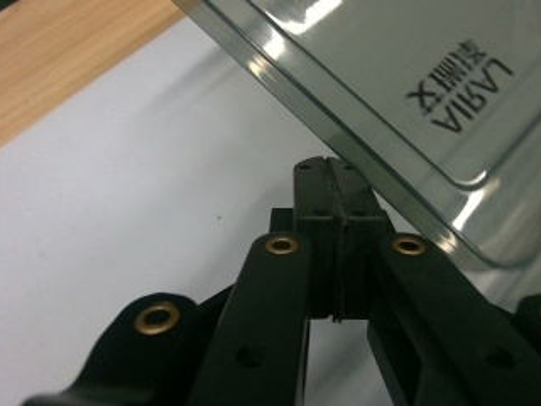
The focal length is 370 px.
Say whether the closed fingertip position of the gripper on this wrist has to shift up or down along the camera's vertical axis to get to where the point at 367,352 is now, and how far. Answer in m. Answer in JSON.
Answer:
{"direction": "down", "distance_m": 0.044}

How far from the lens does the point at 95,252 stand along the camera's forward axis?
0.381 feet

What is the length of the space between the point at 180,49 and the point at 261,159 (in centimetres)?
6.0

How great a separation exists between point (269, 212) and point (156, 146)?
4.7 cm

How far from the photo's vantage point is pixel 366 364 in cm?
9.3

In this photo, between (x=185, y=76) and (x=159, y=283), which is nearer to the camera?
(x=159, y=283)

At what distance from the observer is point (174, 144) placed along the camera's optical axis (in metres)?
0.13

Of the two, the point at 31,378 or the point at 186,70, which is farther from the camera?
the point at 186,70

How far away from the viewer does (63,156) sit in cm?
13.2

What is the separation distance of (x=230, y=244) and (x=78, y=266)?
0.153 feet

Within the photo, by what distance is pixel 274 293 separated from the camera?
0.06 meters

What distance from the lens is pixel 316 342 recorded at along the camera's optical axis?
0.09 metres

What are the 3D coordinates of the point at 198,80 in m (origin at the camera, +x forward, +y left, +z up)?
(0.138, 0.026, 0.045)

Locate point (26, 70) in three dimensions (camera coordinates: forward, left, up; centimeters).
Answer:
(17.8, 11.3, 6.2)

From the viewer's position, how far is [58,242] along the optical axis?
11.9cm

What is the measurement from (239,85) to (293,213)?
0.07 meters

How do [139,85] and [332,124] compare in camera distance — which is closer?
[332,124]

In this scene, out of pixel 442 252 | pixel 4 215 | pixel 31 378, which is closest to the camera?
pixel 442 252

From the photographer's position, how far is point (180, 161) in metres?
0.12

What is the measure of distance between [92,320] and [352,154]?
89mm

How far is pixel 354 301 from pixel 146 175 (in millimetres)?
79

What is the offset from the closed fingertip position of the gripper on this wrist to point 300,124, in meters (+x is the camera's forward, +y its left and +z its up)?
(0.018, 0.003, 0.022)

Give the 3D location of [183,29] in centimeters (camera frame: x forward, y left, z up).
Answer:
(14.9, 3.4, 6.9)

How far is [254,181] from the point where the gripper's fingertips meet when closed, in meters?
0.02

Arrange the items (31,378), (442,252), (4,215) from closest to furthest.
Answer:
(442,252), (31,378), (4,215)

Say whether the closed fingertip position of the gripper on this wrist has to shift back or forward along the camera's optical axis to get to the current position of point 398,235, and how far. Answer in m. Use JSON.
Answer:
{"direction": "back", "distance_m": 0.029}

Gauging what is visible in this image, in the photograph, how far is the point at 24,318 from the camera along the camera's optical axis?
111 millimetres
